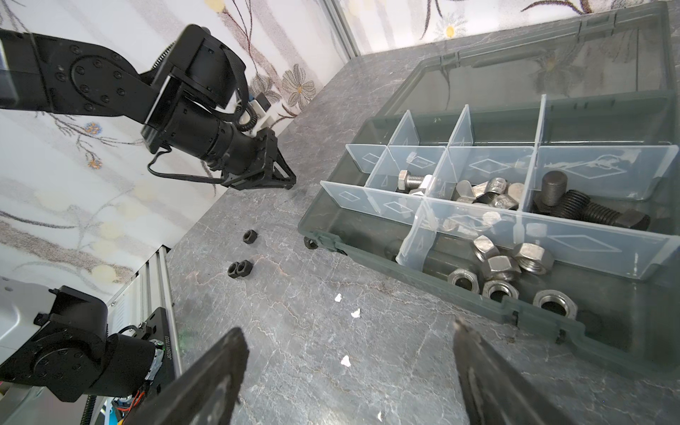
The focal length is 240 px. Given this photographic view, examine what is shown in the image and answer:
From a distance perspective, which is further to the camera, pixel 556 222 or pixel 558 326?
pixel 556 222

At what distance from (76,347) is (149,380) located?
0.103 metres

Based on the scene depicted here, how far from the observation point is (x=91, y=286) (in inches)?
20.81

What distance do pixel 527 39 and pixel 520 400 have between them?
1.532 feet

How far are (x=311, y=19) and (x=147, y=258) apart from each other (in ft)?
2.341

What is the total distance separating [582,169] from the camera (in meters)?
0.188

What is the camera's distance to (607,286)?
0.169 m

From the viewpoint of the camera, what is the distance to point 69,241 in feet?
1.602

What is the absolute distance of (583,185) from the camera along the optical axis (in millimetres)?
197

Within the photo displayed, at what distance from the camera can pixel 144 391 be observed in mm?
315

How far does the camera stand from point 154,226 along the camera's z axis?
0.569 meters

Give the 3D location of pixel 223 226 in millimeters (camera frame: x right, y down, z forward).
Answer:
(-262, 44, 501)

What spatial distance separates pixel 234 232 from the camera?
1.538 ft

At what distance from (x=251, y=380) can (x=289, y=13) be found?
738mm

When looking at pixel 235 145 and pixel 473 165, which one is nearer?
pixel 473 165

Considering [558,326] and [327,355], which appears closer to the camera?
[558,326]

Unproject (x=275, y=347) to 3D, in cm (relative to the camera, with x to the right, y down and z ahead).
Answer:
(-8.5, 15.5, 27.6)

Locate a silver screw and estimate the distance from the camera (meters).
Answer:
[410, 181], 0.296 meters
